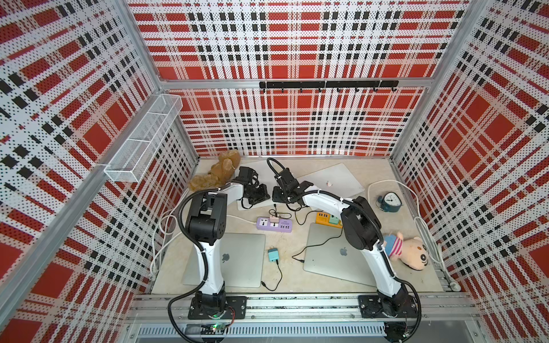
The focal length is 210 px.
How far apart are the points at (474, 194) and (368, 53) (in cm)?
65.9
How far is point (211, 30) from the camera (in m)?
0.771
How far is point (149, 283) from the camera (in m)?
0.846
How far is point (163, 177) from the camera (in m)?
0.967
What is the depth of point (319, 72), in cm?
89.9
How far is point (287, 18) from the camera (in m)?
0.743
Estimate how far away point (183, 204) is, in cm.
53.2
